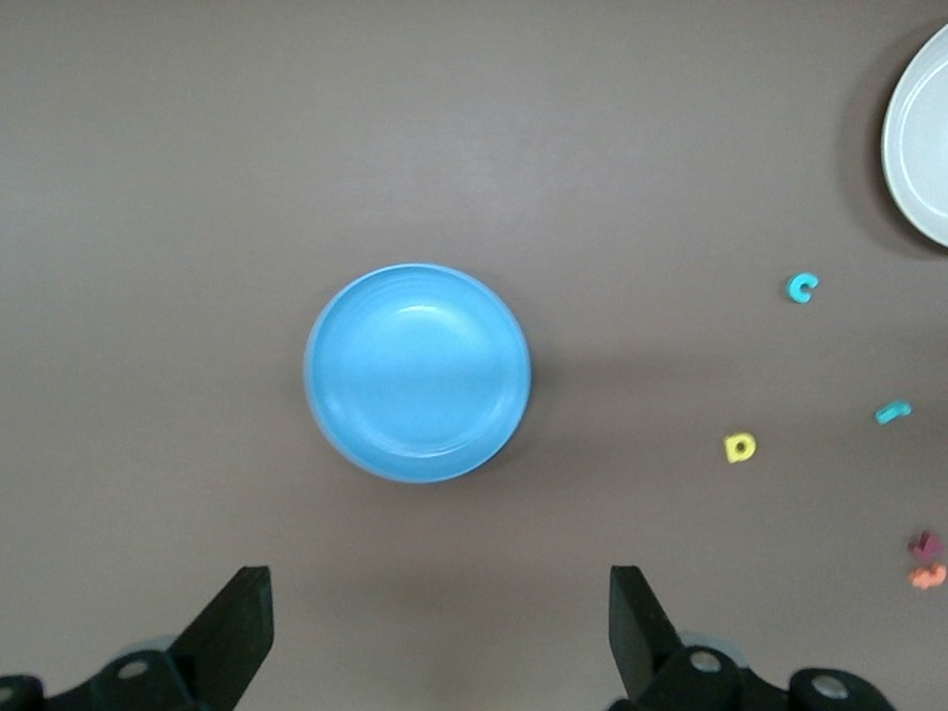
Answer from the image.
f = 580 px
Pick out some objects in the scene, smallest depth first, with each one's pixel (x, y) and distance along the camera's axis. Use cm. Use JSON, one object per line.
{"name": "small teal plastic piece", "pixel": [799, 289], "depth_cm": 50.2}
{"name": "small teal plastic piece", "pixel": [895, 409], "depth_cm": 51.7}
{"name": "blue plate", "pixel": [416, 372], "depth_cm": 52.7}

